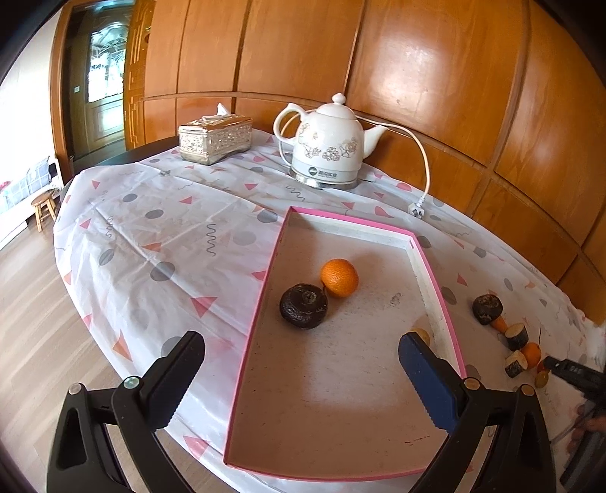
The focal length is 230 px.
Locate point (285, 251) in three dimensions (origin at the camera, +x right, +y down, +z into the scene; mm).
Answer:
(-18, -16, 278)

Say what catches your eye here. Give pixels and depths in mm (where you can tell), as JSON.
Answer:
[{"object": "silver tissue box", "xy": [216, 137], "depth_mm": 450}, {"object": "dark round fruit", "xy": [303, 305], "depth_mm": 195}, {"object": "stool", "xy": [43, 198]}, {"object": "white kettle", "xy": [325, 148], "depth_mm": 392}, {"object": "pink-rimmed tray", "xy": [261, 300], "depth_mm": 193}]

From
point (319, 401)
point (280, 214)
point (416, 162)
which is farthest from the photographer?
point (416, 162)

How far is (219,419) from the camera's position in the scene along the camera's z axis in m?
0.138

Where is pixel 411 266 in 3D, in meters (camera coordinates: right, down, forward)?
(0.153, 0.002, 0.296)

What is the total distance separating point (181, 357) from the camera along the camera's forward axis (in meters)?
0.081

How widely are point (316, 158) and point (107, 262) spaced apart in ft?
1.269

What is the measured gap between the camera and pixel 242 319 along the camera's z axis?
0.202 metres

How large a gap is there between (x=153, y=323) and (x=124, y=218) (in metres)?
0.220

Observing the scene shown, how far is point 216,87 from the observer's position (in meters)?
0.593

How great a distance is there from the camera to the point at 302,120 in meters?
0.409

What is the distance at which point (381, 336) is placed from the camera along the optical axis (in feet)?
0.682

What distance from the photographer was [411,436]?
135mm

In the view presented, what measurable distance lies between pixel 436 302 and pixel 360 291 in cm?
9.0

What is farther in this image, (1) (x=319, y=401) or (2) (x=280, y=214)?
(2) (x=280, y=214)

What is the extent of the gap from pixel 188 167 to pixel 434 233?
527 millimetres

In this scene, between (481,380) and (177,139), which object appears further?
(177,139)

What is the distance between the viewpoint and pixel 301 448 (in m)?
0.126
